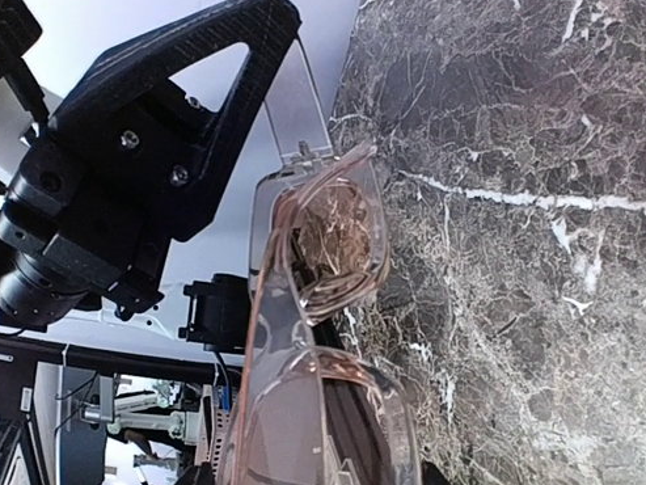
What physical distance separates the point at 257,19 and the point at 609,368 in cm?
18.3

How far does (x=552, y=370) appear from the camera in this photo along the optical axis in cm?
18.7

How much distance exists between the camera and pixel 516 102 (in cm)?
23.9

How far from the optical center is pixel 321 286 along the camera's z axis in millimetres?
127

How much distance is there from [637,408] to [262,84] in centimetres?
18.0

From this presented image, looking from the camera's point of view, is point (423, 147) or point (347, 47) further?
point (347, 47)

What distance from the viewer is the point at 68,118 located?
120mm

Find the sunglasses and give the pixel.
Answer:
(321, 376)

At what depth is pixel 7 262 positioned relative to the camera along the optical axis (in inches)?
7.05

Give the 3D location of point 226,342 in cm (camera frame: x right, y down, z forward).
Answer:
(-10.5, 10.8, 46.9)

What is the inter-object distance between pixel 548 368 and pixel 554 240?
0.06 metres

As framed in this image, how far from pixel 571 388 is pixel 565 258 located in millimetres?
60

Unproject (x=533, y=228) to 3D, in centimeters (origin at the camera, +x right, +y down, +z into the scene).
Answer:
(10.9, -0.8, 21.6)

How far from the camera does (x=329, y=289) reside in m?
0.13

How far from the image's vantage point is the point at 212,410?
72.1cm

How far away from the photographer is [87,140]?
0.13m

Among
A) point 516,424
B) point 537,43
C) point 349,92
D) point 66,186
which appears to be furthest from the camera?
point 349,92

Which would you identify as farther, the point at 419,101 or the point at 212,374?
the point at 212,374
